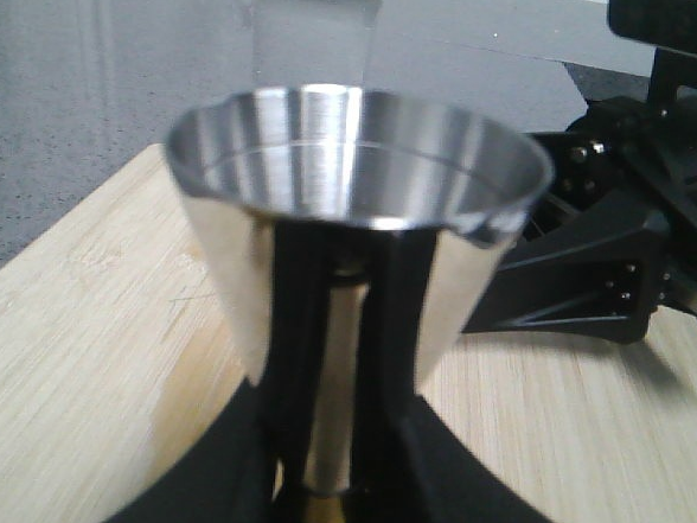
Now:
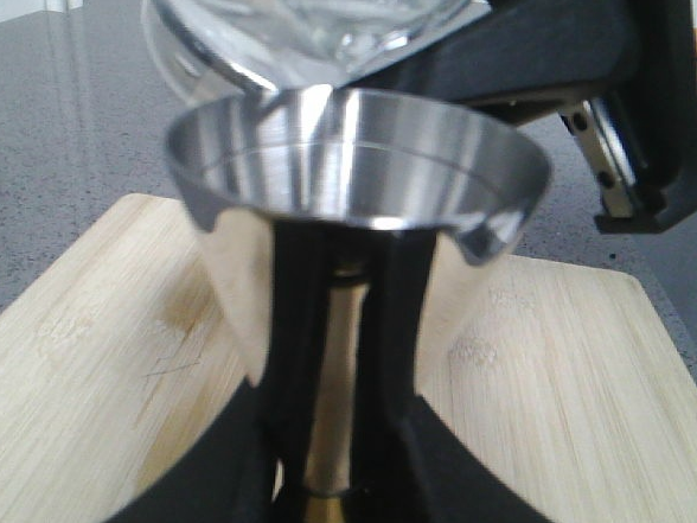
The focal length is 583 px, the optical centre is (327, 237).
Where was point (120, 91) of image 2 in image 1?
[146, 55]
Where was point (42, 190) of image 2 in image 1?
[71, 139]
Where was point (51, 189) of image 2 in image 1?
[80, 139]
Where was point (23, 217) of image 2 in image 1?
[53, 162]
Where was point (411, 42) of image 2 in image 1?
out of view
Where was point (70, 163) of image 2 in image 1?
[98, 116]
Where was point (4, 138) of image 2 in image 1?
[34, 91]
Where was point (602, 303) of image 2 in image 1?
hidden
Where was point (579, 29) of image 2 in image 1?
out of view
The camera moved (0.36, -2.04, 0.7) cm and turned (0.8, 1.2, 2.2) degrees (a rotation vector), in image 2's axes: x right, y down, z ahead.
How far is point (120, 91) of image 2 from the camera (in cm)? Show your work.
Match in image 1: (146, 55)
Lens distortion: small
With the camera's turn undone = (146, 55) rotated by (-0.8, -1.2, -2.2) degrees = (127, 70)
Shift in y = 70 − 91 = -21 px
Pixels from centre = 70 − 237 = -167 px
Depth = (focal length × move down − pixels from centre × move ahead) ÷ shift = (583 × (-2.04) − (-167) × 0.7) ÷ (-21) = (-1189.32 − (-116.9)) ÷ (-21) = -1072.42 ÷ (-21) = 51.1 cm
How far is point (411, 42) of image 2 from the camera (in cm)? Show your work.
Match in image 1: out of view, so can't triangulate
Estimated depth ≈ 10.4 cm
